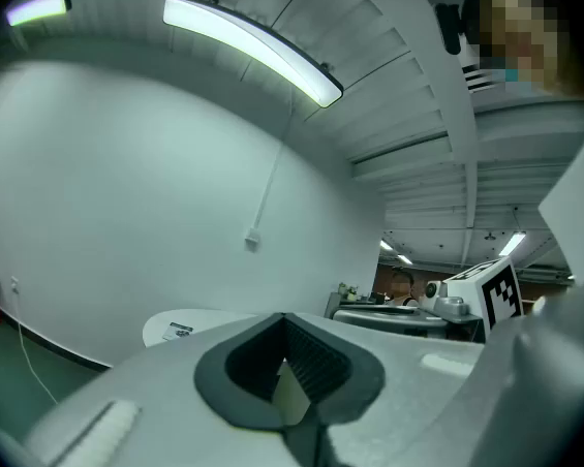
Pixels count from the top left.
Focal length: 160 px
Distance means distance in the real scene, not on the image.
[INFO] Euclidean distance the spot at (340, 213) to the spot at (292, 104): 113.6 cm.
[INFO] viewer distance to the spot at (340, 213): 158.2 cm.
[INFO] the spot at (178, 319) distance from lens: 61.8 cm.
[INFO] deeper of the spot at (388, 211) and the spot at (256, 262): The spot at (388, 211).
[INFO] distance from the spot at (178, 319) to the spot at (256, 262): 61.4 cm.
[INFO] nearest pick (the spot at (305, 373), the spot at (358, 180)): The spot at (305, 373).
